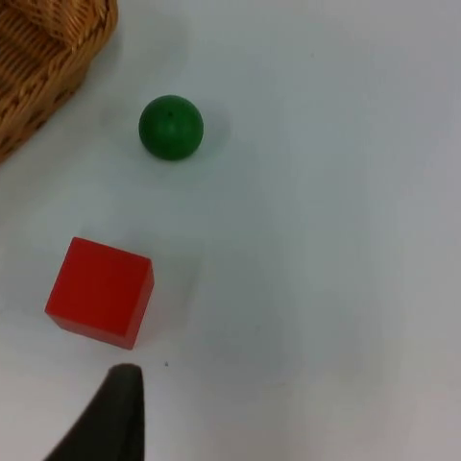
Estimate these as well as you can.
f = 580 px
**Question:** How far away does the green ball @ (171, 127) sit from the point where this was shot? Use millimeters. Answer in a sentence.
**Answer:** In camera coordinates, the green ball @ (171, 127) has a depth of 389 millimeters.

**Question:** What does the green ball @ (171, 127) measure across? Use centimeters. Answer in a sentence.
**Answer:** Edge to edge, the green ball @ (171, 127) spans 4.5 centimeters.

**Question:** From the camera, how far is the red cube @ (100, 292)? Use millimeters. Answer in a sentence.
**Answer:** The red cube @ (100, 292) appears at a camera distance of 337 millimeters.

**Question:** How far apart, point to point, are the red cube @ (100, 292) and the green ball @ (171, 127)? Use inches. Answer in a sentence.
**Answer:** The Euclidean distance from the red cube @ (100, 292) to the green ball @ (171, 127) measures 4.9 inches.

